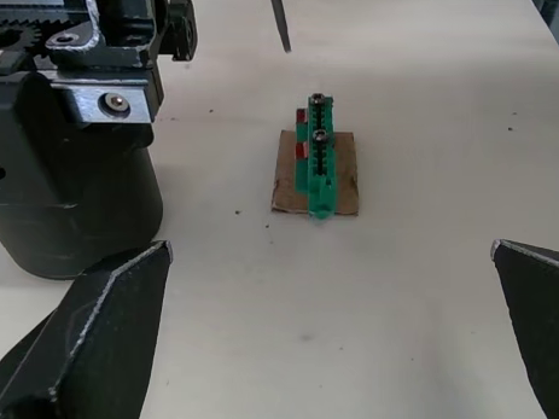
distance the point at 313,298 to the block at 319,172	40 mm
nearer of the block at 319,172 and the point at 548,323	the point at 548,323
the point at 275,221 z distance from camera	151 mm
